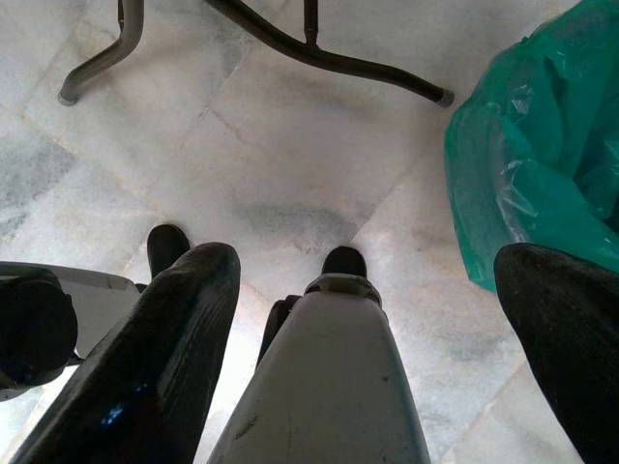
* **the surface at (113, 246) camera distance:** 65 cm
* **nearer to lens (the surface at (428, 270) / the green bag @ (542, 164)):** the green bag @ (542, 164)
* **depth reading for the surface at (320, 242):** 62 cm
